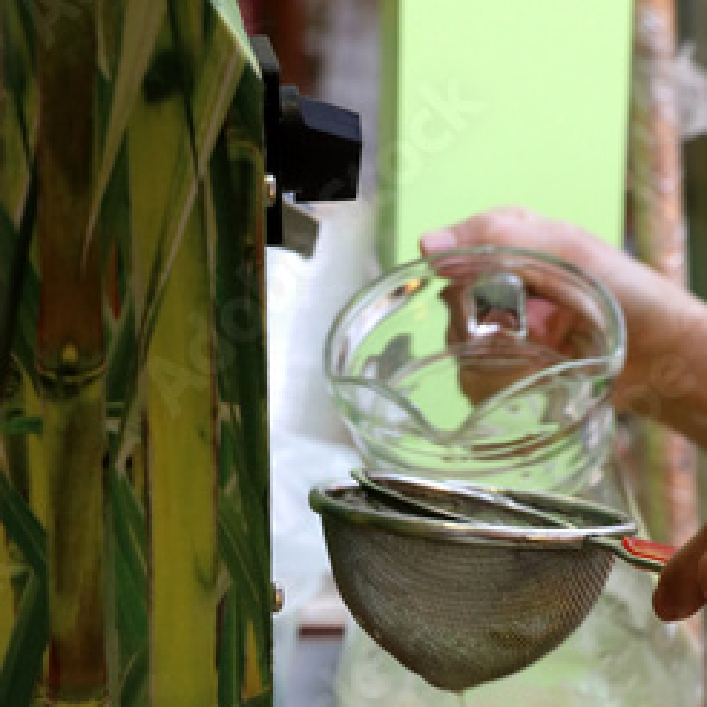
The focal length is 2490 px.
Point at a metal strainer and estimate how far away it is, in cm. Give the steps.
Pixel: (469, 570)
Edges: (331, 561), (659, 570)
Size in the image = √((659 − 331)² + (570 − 561)²) = 328 px
Physical size ≈ 10.7 cm
Depth = focal length × physical size ÷ size in the image = 2490 × 10.7 ÷ 328 = 81.2 cm
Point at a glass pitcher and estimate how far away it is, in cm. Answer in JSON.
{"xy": [504, 426], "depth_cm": 97.4}
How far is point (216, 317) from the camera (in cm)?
67.0
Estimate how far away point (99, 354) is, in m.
0.665
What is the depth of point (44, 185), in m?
0.652
